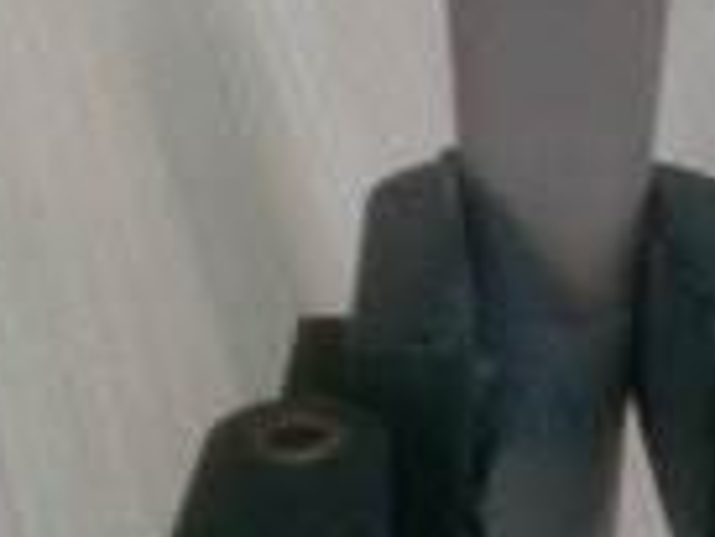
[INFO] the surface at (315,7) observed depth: 21.0 cm.
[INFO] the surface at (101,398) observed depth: 19.5 cm.
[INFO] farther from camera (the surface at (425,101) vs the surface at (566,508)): The surface at (425,101).
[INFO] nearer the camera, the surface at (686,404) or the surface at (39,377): The surface at (686,404).
